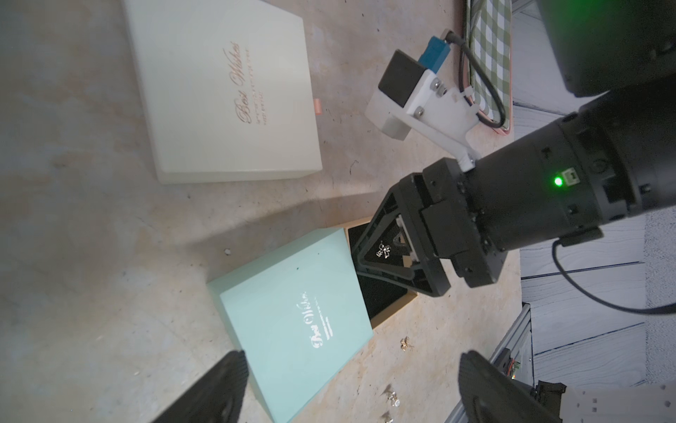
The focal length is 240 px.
**Question:** how far to the closed cream-white box at [219, 92] from gripper tips in each direction
[A] 0.067 metres left, 0.090 metres down, 0.079 metres forward
[B] 0.067 metres right, 0.090 metres down, 0.079 metres forward
[C] 0.067 metres right, 0.090 metres up, 0.079 metres forward
[D] 0.067 metres left, 0.090 metres up, 0.079 metres forward
**Answer:** D

**Question:** Need depth of the mint-green box at [293, 304] from the camera.
[A] 0.090 metres
[B] 0.055 metres
[C] 0.247 metres
[D] 0.149 metres
**Answer:** D

**Question:** How far does the mint-green box at [293, 304] sit to either side of the jaws?
[A] 0.034 metres right
[B] 0.034 metres left
**Answer:** B

